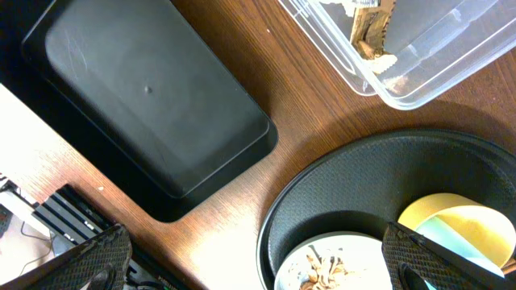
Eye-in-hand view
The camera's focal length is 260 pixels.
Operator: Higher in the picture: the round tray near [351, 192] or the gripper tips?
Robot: The round tray near [351, 192]
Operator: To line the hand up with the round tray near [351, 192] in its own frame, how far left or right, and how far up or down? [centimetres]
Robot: Right: 11.8 cm, down: 12.7 cm
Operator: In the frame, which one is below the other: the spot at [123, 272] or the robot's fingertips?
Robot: The spot at [123, 272]
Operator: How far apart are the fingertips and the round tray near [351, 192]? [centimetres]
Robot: Approximately 26.5 cm
